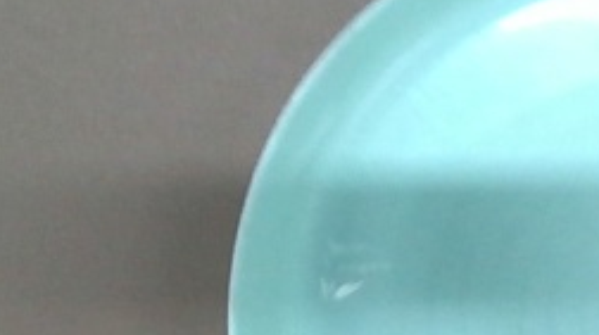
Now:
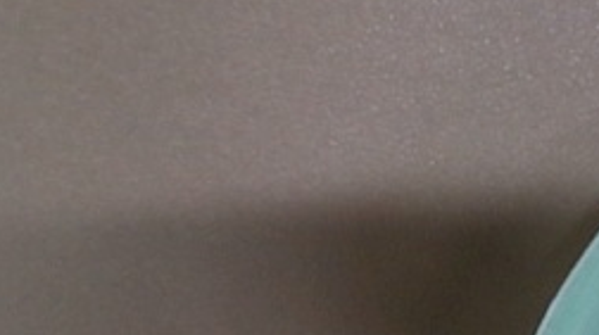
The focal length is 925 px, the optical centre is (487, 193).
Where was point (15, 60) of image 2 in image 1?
out of view
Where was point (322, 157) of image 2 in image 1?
out of view
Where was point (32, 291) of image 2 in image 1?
out of view
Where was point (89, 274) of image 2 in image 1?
out of view
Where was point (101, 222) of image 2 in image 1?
out of view
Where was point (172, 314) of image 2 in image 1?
[33, 81]
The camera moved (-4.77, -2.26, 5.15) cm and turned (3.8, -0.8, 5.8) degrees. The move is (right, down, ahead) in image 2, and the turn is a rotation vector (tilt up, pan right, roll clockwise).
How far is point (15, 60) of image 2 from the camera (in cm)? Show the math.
Match in image 1: out of view, so can't triangulate
Depth by eye: about 16.2 cm
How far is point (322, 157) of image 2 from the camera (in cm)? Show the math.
Match in image 1: out of view, so can't triangulate
Depth by eye: about 16.1 cm
